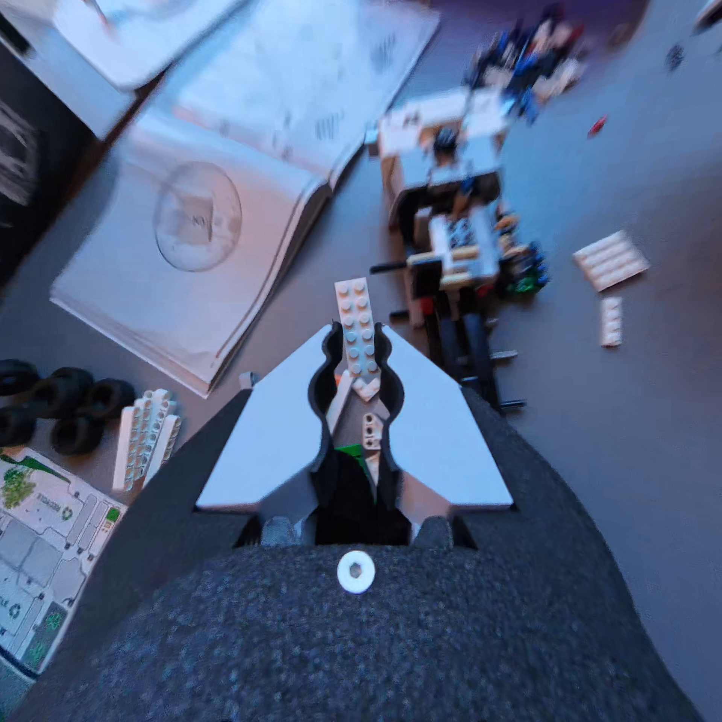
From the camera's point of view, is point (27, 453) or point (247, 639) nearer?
point (247, 639)

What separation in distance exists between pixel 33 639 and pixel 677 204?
534mm

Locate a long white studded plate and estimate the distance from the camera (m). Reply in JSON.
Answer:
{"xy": [355, 312], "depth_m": 0.148}

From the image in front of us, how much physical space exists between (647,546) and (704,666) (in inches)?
2.33

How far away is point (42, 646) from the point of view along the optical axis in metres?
0.202

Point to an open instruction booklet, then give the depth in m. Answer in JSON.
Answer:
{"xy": [187, 242], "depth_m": 0.250}

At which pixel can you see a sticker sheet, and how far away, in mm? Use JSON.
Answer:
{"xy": [39, 547], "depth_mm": 217}

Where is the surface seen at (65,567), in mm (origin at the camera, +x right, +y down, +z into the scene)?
(-206, 144, 211)

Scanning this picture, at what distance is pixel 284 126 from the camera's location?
10.19 inches

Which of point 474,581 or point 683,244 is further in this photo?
point 683,244

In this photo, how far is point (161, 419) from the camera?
0.221 metres

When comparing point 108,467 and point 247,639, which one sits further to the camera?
point 108,467

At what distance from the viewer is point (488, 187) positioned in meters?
0.179

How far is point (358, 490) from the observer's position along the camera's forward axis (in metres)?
0.194

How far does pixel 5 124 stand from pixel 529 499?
42.1 centimetres

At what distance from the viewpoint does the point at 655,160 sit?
222 mm

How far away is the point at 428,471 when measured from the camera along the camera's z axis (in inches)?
2.78

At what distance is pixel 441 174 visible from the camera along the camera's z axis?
16.9 centimetres

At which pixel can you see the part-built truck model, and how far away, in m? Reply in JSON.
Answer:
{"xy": [449, 219], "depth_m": 0.182}

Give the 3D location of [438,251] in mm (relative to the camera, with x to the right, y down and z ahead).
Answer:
(45, -64, 177)

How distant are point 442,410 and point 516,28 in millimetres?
359
